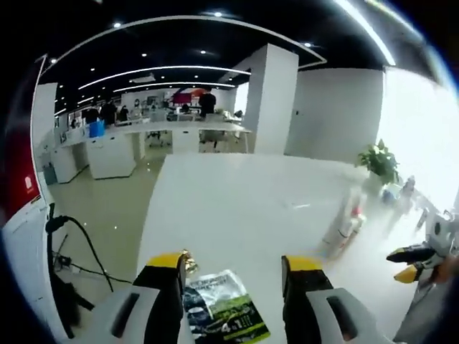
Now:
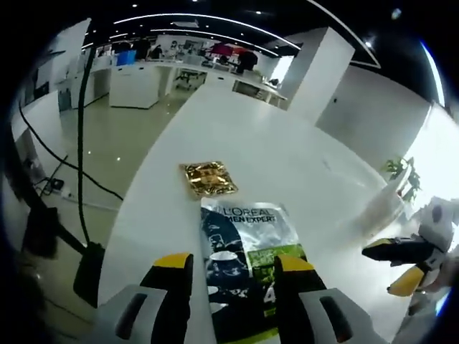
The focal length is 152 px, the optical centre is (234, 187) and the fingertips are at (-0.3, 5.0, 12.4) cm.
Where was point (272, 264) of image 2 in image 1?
[225, 310]
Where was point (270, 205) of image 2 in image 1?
[222, 273]
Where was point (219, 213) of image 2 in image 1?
[188, 287]
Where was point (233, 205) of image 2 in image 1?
[197, 279]
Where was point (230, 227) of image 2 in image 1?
[196, 293]
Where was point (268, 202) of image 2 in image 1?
[221, 271]
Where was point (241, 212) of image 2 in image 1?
[202, 283]
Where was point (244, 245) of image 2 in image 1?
[206, 302]
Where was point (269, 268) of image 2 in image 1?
[223, 313]
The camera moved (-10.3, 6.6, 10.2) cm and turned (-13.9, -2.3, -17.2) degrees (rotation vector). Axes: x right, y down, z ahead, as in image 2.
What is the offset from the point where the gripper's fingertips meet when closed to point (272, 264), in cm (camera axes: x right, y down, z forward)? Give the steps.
In image 1: (225, 310)
Lens distortion: too large to triangulate
Depth by eye ~ 14.8 cm
Right of the camera ~ 4.1 cm
Down from the camera ~ 8.3 cm
From the fingertips = (right, down, depth) - fingertips = (4.1, 8.3, 14.8) - (-0.3, 5.0, 12.4) = (4.4, 3.3, 2.4) cm
Is that point where the fingertips would close? no
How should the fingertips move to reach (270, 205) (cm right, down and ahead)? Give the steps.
In image 1: (222, 273)
Lens distortion: too large to triangulate
Depth by eye ~ 21.3 cm
Right of the camera = (x - centre x) * depth / focal length = (270 - 234) * 21.3 / 152 = 5.0 cm
Down from the camera = (y - centre y) * depth / focal length = (205 - 187) * 21.3 / 152 = 2.5 cm
From the fingertips = (right, down, depth) - fingertips = (5.0, 2.5, 21.3) - (-0.3, 5.0, 12.4) = (5.3, -2.5, 8.9) cm
Is that point where the fingertips would close? no
